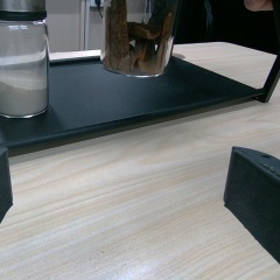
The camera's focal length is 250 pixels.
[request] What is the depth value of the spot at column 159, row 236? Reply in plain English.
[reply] That's 0.158 meters.
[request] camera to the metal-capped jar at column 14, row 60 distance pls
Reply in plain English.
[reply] Maybe 0.199 meters.
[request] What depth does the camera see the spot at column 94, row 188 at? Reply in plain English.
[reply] Maybe 0.182 meters.
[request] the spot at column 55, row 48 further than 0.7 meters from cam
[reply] yes
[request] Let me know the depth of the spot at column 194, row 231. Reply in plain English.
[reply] 0.166 meters or so.
